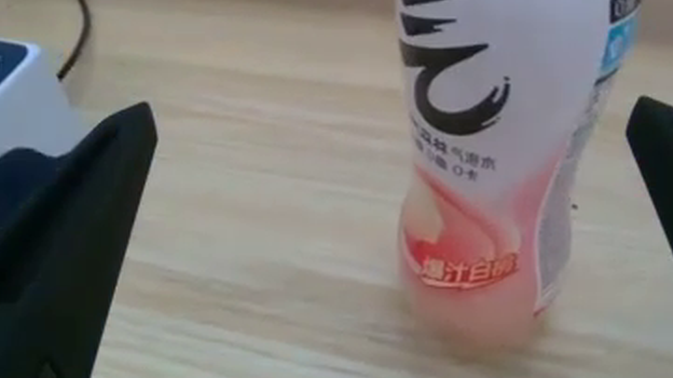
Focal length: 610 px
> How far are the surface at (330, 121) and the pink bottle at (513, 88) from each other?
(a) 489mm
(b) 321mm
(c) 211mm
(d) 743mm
c
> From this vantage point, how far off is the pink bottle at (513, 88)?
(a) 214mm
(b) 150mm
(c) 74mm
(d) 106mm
b
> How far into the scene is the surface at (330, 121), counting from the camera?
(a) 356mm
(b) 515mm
a
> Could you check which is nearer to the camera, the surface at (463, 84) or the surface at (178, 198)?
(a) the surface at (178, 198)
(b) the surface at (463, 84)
b
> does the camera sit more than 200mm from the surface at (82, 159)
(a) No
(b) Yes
a
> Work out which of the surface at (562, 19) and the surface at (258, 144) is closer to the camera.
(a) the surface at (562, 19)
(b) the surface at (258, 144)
a
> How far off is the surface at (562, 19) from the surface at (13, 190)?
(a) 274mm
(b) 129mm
a
